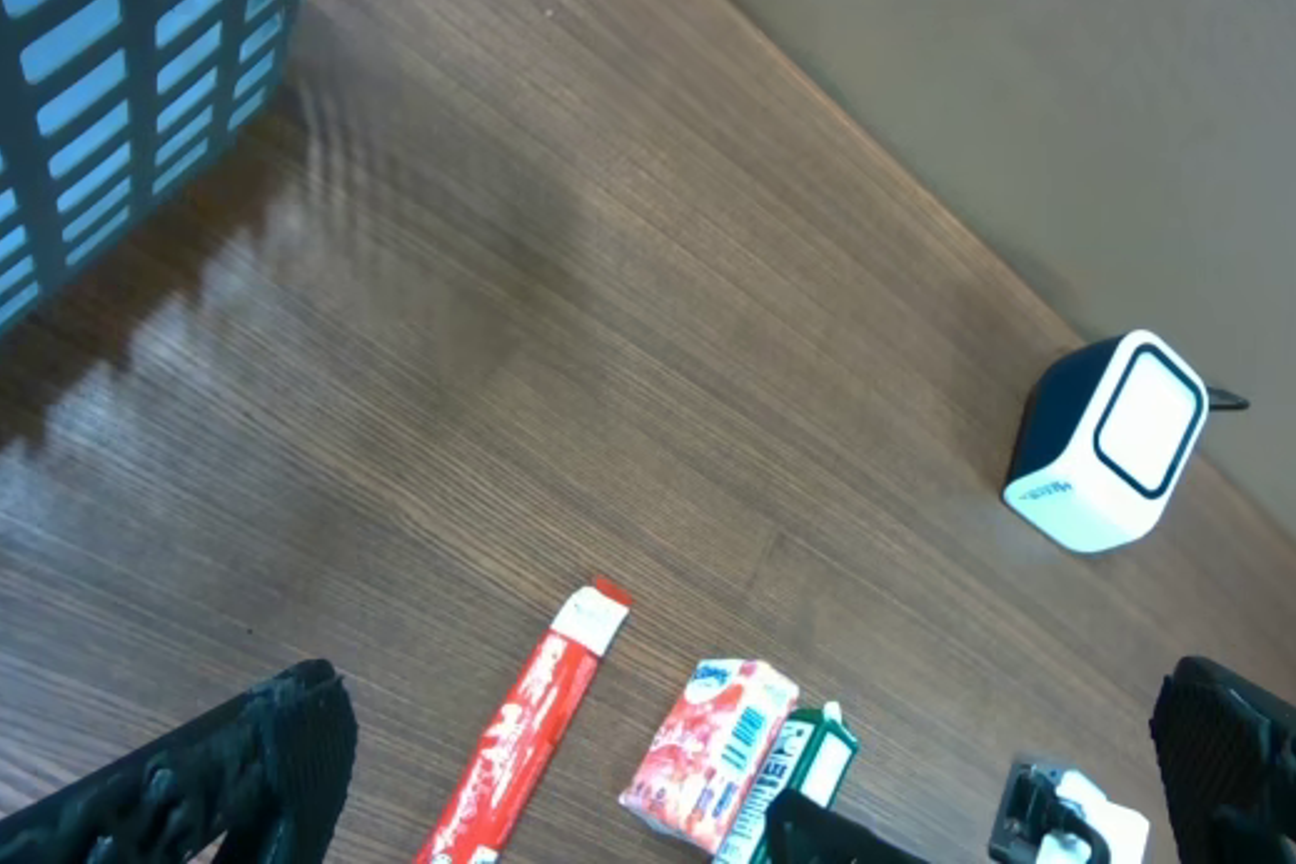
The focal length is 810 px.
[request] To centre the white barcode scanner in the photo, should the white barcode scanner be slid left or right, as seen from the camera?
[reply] left
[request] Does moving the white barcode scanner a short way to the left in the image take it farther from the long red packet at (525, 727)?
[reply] no
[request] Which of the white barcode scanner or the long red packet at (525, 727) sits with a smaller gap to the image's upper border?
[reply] the white barcode scanner
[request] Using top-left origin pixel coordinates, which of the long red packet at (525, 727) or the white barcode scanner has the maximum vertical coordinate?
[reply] the long red packet
